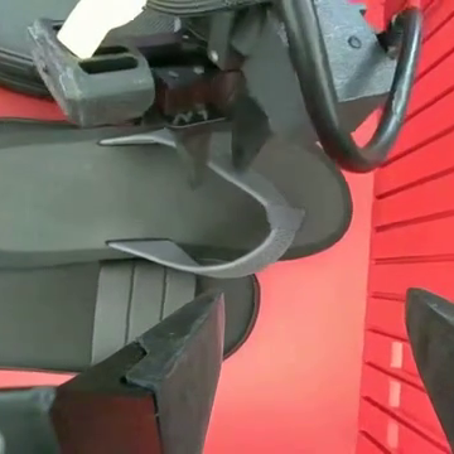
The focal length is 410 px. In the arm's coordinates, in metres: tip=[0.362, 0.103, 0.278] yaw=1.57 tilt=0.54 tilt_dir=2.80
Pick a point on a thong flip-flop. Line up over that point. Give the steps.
Thong flip-flop: pixel (54, 197)
Where the gripper would land: (232, 298)
Error right in the picture: about -0.126 m
Error up in the picture: about 0.066 m
Picture right, in the arm's axes = (cos(yaw), sin(yaw)) = (cos(1.57), sin(1.57)) = (0.001, 1.000)
Picture up, in the arm's axes = (-sin(yaw), cos(yaw)) = (-1.000, 0.001)
Move = error right * picture right + error up * picture up = -0.126 * (0.001, 1.000) + 0.066 * (-1.000, 0.001) = (-0.066, -0.126) m
Target = tip + move = (0.362, 0.103) + (-0.066, -0.126) = (0.296, -0.023) m
Distance to move = sqrt((-0.066)^2 + (-0.126)^2) = 0.142 m
Lined up before the move (within 0.02 m)? 0.142 >= 0.02, so no
